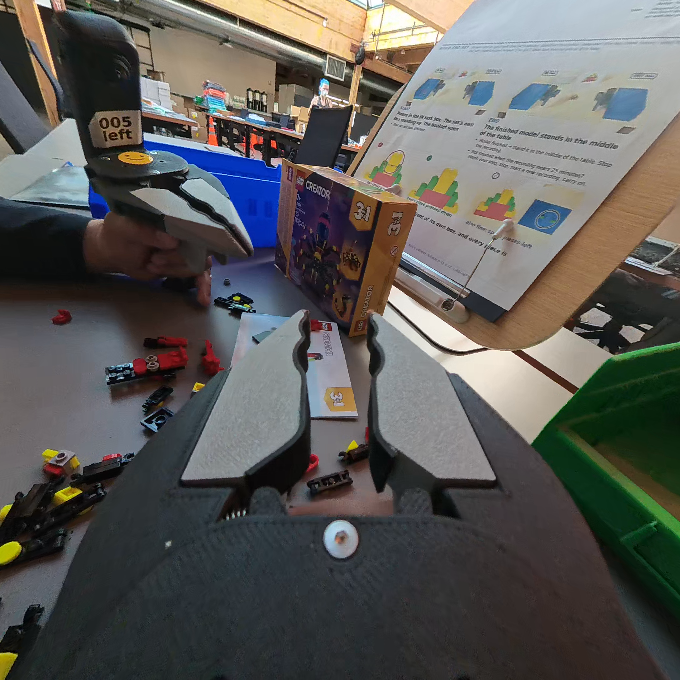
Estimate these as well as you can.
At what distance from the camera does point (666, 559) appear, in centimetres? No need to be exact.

About 15cm.

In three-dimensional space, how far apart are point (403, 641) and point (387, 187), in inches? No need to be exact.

They're about 15in apart.

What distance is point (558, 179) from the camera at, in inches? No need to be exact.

About 10in.

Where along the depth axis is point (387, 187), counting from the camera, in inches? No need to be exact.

It's about 14in away.

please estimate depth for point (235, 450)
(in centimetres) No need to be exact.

Its depth is about 7cm.

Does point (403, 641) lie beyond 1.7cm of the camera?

Yep.

